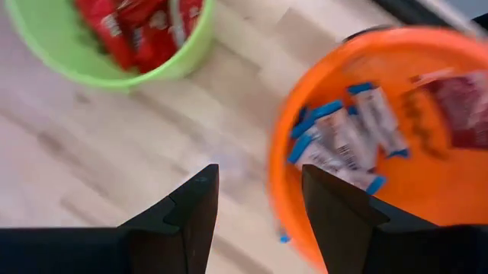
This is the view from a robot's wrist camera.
[request] Within the frame, could more equal-width items be lined up side by side to the right of the orange bucket at (436, 186) than to its left?
[reply] No
[request] Sliding the green bucket at (51, 30) straight sideways out of the frame, which way is the longer trip, right or left?
[reply] Right
